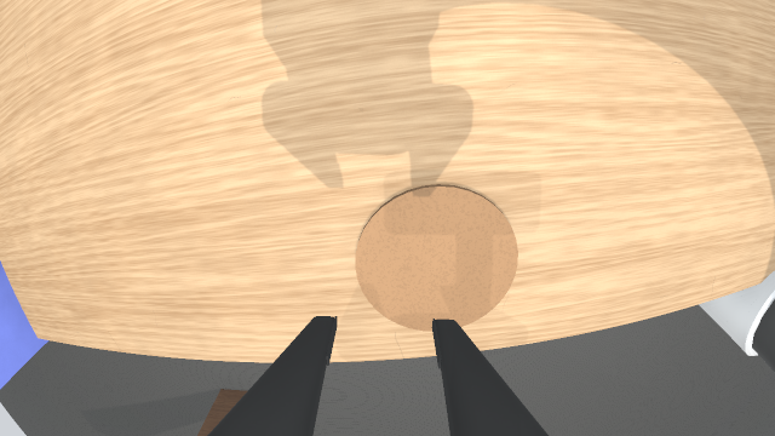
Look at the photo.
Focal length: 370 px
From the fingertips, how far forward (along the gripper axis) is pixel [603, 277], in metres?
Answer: approximately 0.072 metres
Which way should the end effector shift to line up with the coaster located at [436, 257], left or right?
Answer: right
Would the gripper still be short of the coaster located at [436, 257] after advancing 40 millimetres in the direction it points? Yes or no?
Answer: yes
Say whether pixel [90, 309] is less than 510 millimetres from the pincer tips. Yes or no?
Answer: yes
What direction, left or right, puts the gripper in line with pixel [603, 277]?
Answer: right
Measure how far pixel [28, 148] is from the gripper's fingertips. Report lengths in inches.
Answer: approximately 12.0 inches
